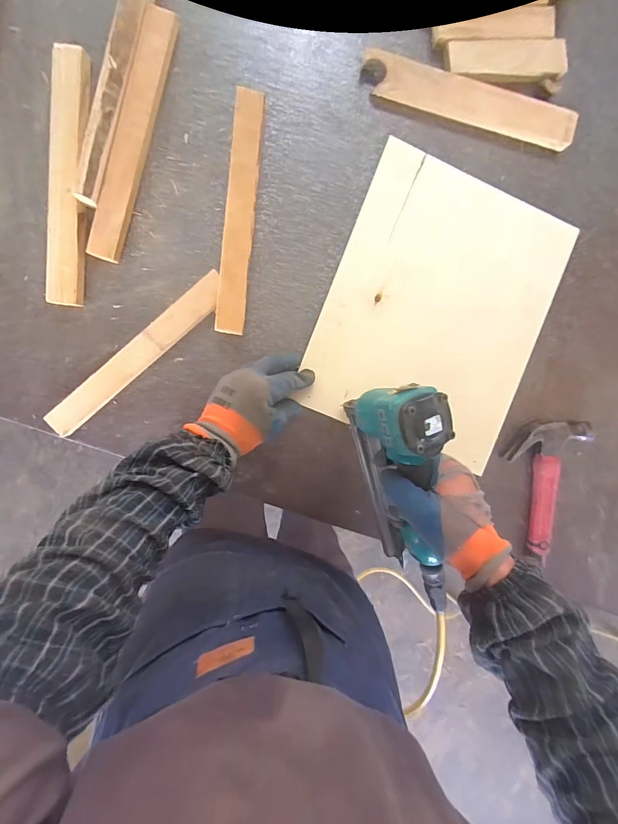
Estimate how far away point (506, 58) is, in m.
0.479
